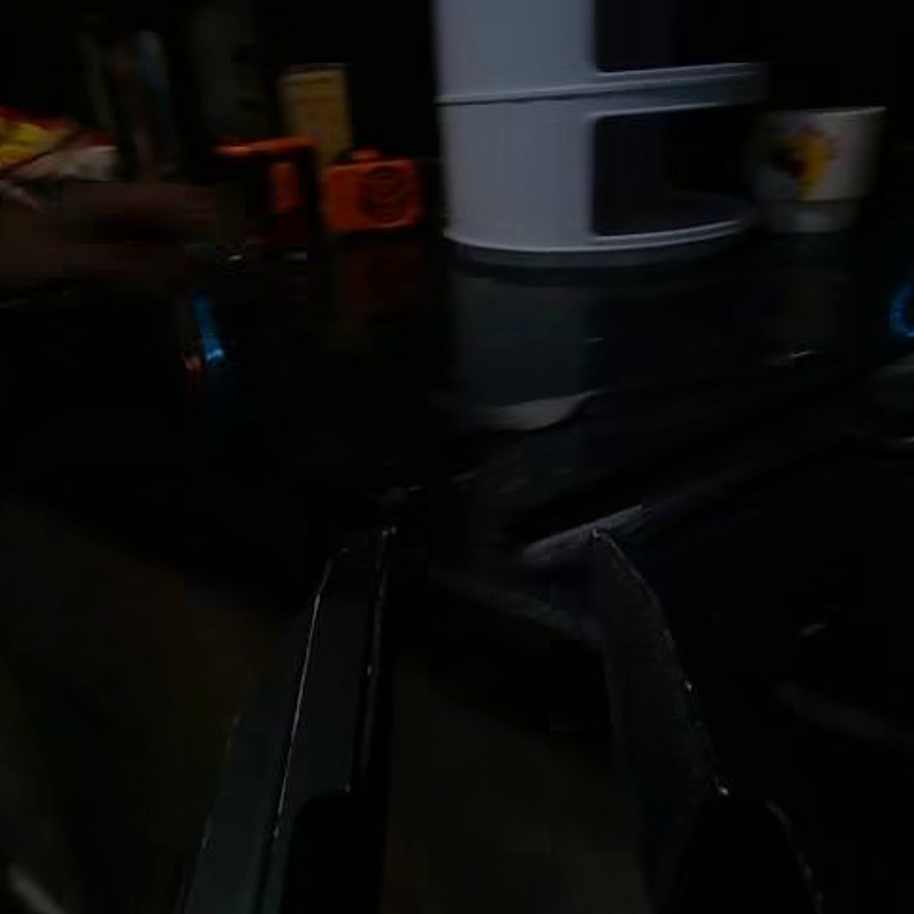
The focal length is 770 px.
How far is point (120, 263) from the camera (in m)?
0.374
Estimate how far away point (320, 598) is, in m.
0.087
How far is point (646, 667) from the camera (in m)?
0.080
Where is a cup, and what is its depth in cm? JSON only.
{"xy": [812, 157], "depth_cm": 50.8}
